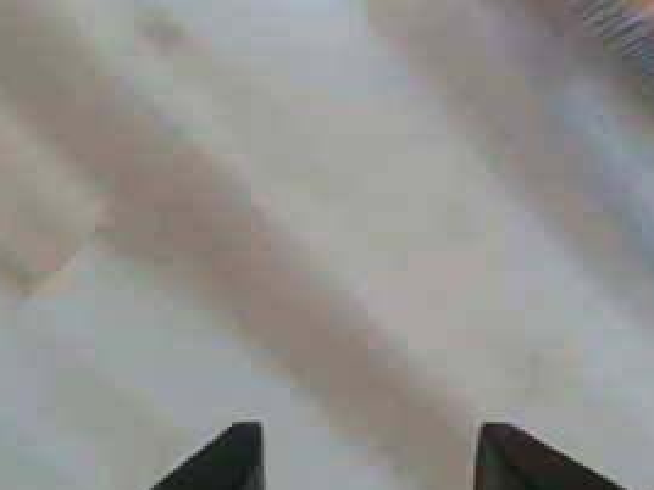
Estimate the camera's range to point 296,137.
about 0.278 metres
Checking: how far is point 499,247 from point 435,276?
about 0.026 metres
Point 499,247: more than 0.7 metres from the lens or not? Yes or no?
no
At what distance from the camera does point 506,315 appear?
about 0.301 metres
